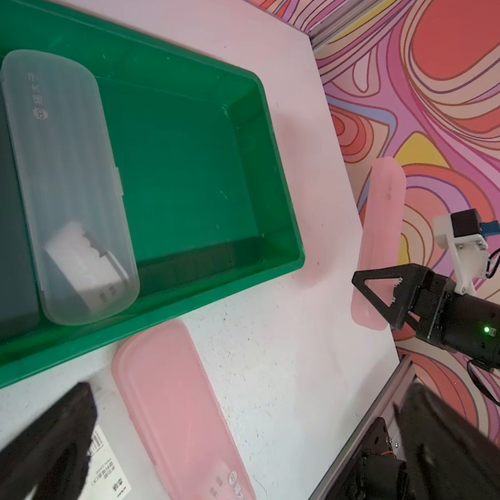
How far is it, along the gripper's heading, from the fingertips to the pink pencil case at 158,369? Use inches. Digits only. 5.4
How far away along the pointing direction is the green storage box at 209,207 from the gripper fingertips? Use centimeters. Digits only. 29.1
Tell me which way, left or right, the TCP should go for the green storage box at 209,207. left
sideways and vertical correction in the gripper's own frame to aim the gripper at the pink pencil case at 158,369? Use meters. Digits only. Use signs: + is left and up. (0.079, -0.152)
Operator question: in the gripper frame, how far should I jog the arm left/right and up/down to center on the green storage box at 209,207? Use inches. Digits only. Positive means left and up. (1.8, -2.9)
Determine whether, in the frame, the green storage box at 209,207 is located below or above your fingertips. above
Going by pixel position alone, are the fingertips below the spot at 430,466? no
